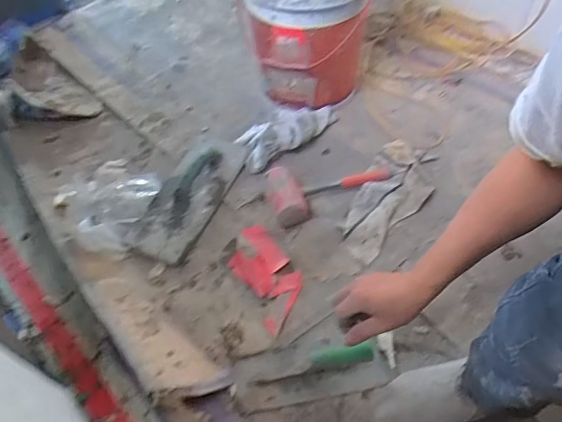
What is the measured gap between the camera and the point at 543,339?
1.092 ft

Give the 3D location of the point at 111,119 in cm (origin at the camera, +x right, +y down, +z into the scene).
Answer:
(-44.9, -24.1, 119.5)

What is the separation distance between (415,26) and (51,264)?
1.28 m

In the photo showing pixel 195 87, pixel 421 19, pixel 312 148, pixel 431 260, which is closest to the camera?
pixel 431 260

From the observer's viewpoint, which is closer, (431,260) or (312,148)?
(431,260)

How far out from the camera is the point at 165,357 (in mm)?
756

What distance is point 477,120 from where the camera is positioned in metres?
1.18

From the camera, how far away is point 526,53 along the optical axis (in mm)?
1337

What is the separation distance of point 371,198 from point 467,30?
2.713 ft

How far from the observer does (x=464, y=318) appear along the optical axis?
837 millimetres

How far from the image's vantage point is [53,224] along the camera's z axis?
3.169ft

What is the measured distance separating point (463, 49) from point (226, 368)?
3.913 feet

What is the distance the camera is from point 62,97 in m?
1.26

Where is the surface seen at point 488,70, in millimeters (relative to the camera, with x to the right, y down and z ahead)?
(601, -406, 1311)

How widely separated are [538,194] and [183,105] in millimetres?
929

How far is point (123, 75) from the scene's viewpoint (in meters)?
1.32

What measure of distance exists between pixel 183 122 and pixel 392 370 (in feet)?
2.60

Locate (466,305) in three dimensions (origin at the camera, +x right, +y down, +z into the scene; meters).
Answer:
(0.350, 0.178, 0.853)

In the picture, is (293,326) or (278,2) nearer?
(293,326)

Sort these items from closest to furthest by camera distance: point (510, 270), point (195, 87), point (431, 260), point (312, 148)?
point (431, 260), point (510, 270), point (312, 148), point (195, 87)

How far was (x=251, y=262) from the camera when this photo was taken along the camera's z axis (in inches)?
35.81

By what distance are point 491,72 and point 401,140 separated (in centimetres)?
44.5

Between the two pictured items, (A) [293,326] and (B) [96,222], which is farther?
(B) [96,222]
